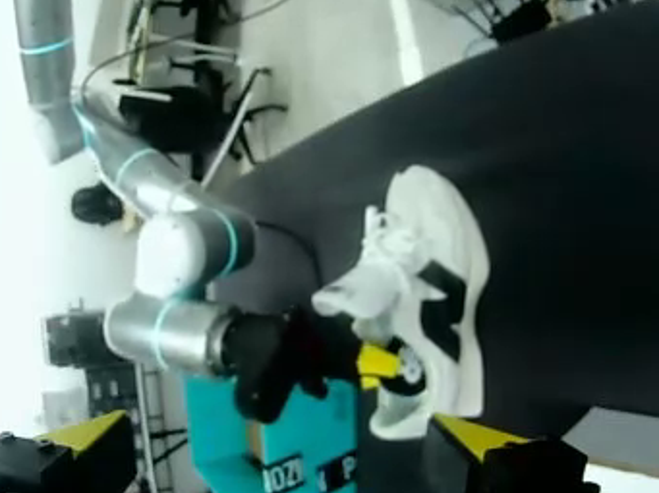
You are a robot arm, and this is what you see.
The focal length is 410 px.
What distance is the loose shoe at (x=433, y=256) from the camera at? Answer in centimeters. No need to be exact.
41 centimeters
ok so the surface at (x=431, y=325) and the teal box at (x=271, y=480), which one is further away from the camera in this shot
The teal box at (x=271, y=480)
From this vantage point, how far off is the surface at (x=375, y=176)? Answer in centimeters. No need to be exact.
56 centimeters
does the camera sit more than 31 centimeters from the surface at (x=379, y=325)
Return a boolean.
True
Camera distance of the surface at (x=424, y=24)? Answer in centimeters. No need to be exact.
141 centimeters
